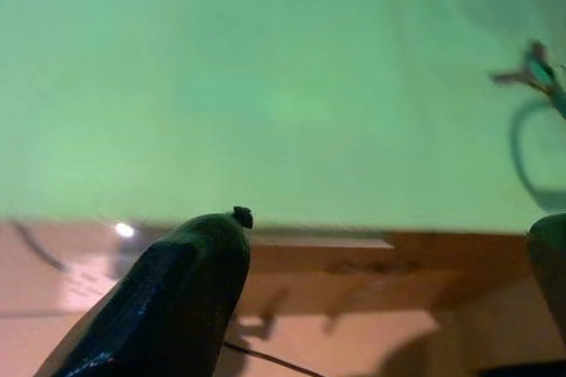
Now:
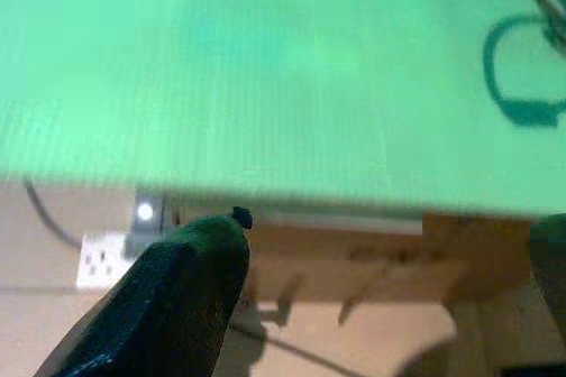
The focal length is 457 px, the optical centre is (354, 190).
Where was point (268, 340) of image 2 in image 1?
[251, 353]
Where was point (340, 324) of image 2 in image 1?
[323, 335]
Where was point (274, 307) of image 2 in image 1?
[258, 322]
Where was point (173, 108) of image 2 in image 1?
[173, 145]
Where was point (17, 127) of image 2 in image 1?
[47, 166]
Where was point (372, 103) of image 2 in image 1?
[339, 135]
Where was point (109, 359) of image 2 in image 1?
on the gripper
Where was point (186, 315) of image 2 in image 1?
on the gripper
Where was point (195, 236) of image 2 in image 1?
on the gripper
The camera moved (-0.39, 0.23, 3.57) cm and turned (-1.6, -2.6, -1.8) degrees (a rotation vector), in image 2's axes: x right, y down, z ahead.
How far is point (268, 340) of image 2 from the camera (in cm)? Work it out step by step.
Same point in image 1: (251, 353)
Lens distortion: small
With the camera's turn undone = (251, 353) rotated by (1.6, 2.6, 1.8) degrees = (269, 334)
Parallax in y = 334 - 340 = -6 px, too small to triangulate
Depth: about 70.0 cm
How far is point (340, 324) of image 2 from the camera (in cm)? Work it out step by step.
Same point in image 1: (323, 335)
Lens distortion: small
With the camera's turn undone = (323, 335) rotated by (1.6, 2.6, 1.8) degrees = (340, 320)
Parallax in y = 320 - 324 = -4 px, too small to triangulate
Depth: about 74.3 cm
